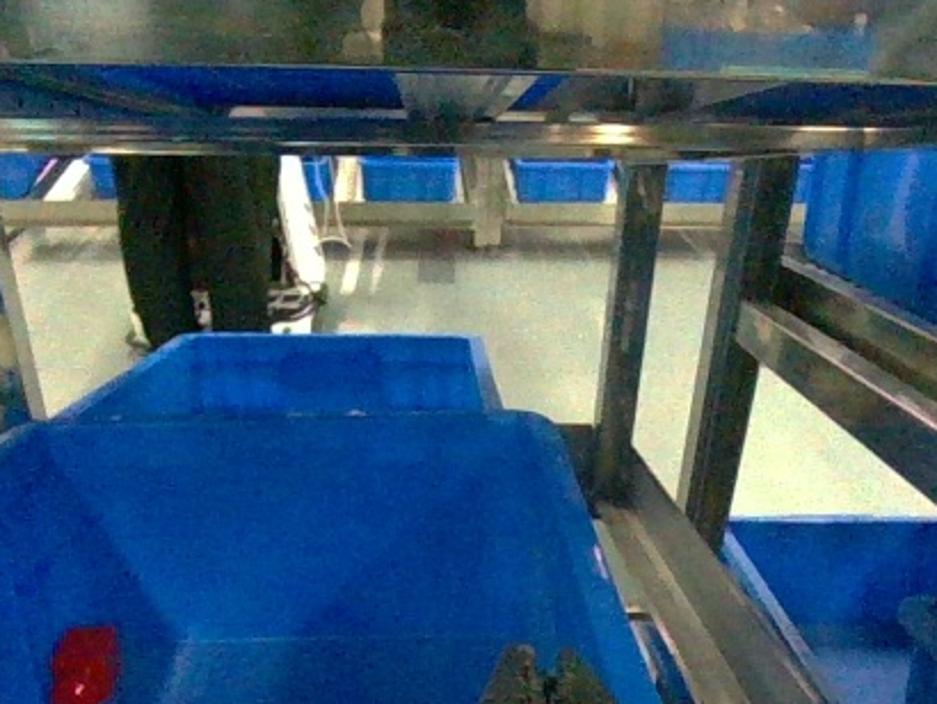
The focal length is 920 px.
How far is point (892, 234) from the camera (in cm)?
78.6
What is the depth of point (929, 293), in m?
0.72
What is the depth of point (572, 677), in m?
0.09
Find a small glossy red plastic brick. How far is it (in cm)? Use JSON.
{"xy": [87, 652], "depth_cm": 56.1}
